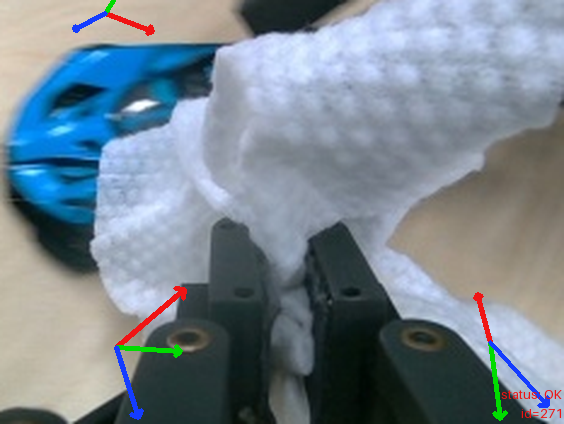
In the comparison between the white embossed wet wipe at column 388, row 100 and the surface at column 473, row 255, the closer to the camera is the white embossed wet wipe at column 388, row 100.
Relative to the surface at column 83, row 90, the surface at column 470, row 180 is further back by 5 cm.
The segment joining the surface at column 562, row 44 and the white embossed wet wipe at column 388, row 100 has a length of 2 cm.
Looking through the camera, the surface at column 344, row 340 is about 7 cm away.
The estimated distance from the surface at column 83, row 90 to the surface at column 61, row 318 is 7 cm.
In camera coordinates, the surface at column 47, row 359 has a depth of 12 cm.
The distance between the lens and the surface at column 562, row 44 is 7 cm.
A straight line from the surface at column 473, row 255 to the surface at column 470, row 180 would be 3 cm long.
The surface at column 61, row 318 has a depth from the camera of 13 cm.
